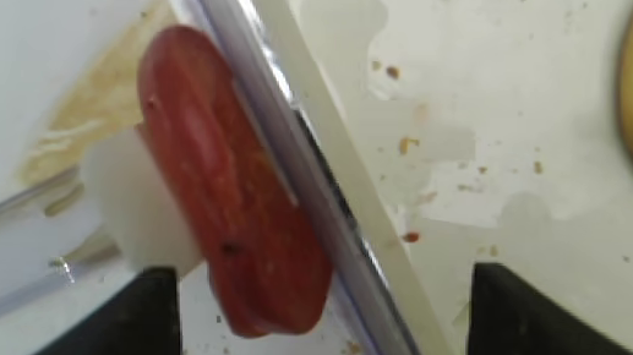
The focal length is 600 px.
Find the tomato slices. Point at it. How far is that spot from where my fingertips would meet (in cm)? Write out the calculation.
Where the fingertips would meet: at (325, 308), depth ≈ 12.1 cm
Tomato slices: at (233, 186), depth ≈ 14.8 cm
Ahead = object depth − fingertip depth = 14.8 − 12.1 = 2.7 cm
Right of the fingertips ≈ -2.3 cm
Down from the fingertips ≈ -2.4 cm
Straight-line distance = √(ahead² + right² + down²) = √(2.7² + (-2.3)² + (-2.4)²) = 4.3 cm
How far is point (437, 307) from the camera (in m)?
0.206
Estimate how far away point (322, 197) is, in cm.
17.6
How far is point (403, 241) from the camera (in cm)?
20.2
